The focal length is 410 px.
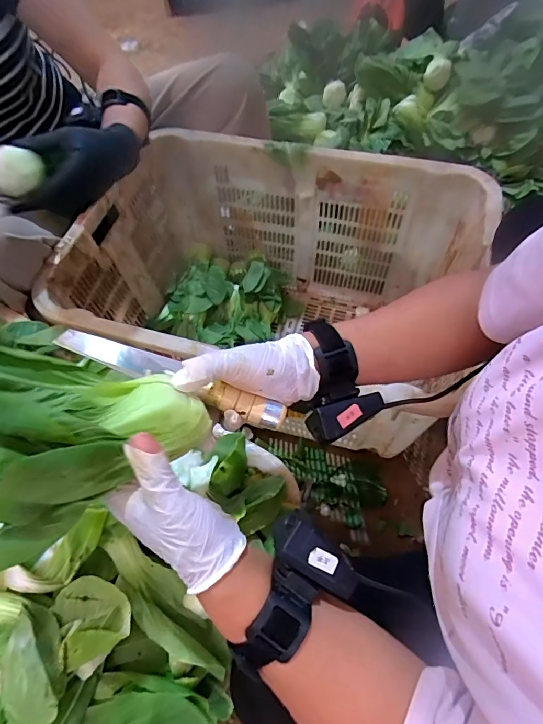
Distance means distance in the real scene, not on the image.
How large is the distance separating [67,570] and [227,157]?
74.1cm

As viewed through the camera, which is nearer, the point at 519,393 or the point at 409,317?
the point at 519,393

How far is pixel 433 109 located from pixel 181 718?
115.2 cm

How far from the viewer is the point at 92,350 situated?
34.9 centimetres

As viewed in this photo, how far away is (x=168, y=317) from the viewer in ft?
3.092

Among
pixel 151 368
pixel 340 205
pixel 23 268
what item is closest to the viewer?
pixel 151 368

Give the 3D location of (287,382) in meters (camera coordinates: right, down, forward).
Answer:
(0.014, 0.017, 0.345)

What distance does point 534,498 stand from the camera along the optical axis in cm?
24.3

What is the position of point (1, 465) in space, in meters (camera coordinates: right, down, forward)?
(-0.143, 0.055, 0.215)

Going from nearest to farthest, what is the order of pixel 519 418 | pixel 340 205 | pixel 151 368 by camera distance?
pixel 519 418, pixel 151 368, pixel 340 205

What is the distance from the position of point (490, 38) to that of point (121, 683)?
182.1cm

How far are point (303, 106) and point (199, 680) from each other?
111.2cm

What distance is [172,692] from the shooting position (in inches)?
13.03

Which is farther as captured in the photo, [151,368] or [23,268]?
[23,268]

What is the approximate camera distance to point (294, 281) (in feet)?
3.392

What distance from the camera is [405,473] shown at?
0.800 meters

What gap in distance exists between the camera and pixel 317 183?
79.6 centimetres

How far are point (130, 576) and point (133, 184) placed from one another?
2.260 feet

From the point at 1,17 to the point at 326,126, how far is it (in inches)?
27.08

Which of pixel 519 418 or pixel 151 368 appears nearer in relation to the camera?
pixel 519 418

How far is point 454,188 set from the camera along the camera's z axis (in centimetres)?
72.7

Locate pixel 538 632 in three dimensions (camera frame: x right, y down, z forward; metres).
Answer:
(0.138, 0.140, 0.210)

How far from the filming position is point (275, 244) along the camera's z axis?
0.976 meters
